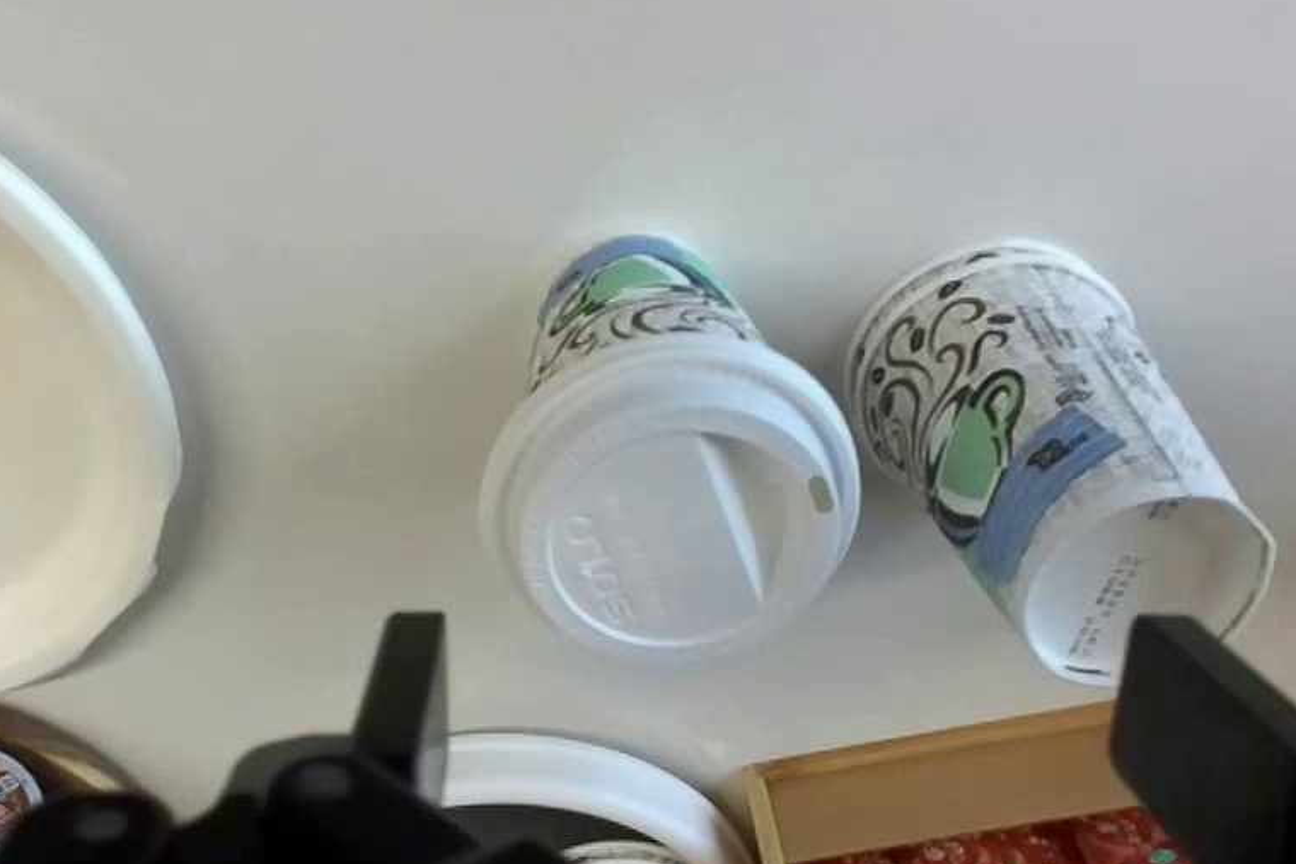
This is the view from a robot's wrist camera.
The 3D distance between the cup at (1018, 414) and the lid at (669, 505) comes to 10.7 cm.
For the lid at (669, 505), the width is 8.3 cm.
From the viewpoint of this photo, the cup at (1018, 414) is 32.8 cm away.
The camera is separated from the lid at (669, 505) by 28.7 cm.
